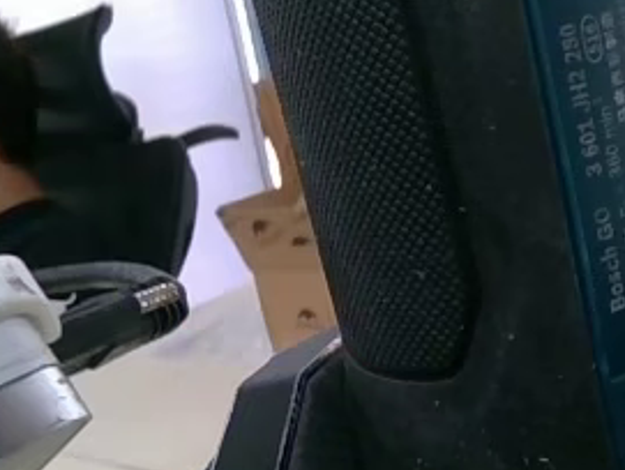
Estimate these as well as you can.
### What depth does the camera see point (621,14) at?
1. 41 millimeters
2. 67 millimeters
2

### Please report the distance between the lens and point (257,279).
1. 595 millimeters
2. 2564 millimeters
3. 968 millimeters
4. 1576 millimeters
1

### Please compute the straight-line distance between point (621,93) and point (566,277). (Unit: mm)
15 millimeters

